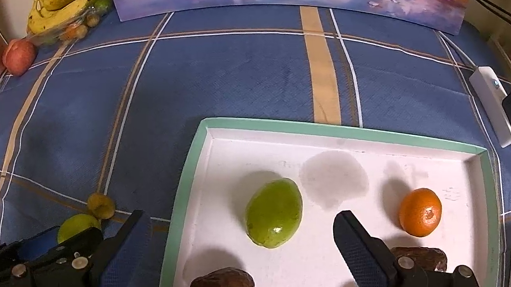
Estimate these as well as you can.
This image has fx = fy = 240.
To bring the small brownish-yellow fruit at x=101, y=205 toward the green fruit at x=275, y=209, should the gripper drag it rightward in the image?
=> yes
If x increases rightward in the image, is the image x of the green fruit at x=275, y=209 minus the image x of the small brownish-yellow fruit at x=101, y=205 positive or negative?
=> positive
